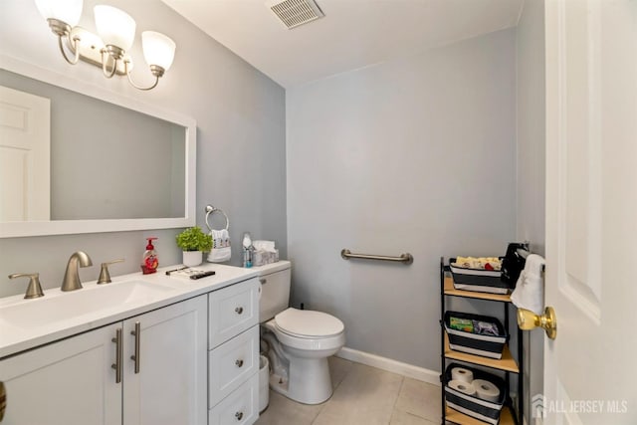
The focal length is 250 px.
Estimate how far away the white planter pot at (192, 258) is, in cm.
138.9
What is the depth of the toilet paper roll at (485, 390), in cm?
140.3
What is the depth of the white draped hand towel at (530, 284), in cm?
95.8
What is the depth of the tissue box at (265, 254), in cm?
184.5
